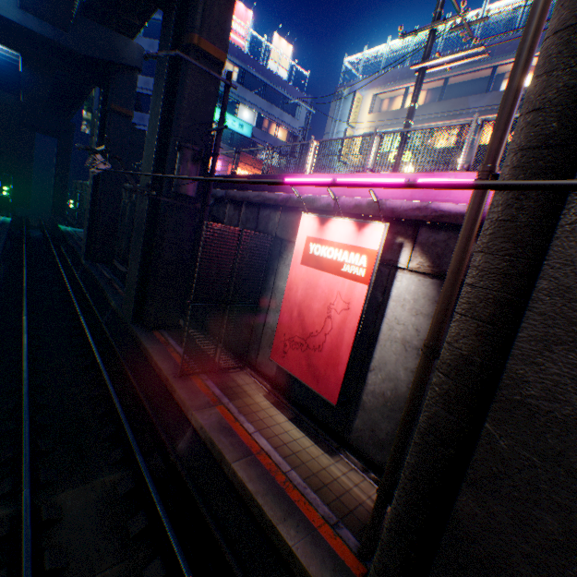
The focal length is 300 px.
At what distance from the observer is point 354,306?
6761 mm

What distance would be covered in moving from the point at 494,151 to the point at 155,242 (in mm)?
11473

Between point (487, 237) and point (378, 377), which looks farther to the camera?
point (378, 377)

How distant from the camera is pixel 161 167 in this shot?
1170cm

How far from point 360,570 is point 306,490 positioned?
1.57 m

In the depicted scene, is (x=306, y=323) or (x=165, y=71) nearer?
(x=306, y=323)

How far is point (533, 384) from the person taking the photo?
282cm

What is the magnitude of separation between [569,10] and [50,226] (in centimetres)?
5788

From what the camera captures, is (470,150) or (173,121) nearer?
(173,121)

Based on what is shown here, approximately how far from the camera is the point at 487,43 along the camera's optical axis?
17692 mm

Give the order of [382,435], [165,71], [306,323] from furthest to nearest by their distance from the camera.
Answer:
1. [165,71]
2. [306,323]
3. [382,435]

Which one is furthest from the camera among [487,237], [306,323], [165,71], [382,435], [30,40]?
[30,40]

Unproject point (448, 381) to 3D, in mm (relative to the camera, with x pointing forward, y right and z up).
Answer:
(3737, 2019, -1177)

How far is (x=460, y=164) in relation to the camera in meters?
6.47

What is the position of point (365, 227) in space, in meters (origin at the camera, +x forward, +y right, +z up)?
(6.68, 1.73, 1.38)

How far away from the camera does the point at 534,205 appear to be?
10.4 feet

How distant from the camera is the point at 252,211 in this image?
11.1 m

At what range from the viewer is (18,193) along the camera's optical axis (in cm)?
4782

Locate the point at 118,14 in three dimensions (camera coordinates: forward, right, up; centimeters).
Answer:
(1730, -997, 1610)

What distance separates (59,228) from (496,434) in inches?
1884

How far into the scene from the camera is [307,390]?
8.58 m

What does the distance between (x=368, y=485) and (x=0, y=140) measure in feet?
187

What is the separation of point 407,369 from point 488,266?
11.9ft
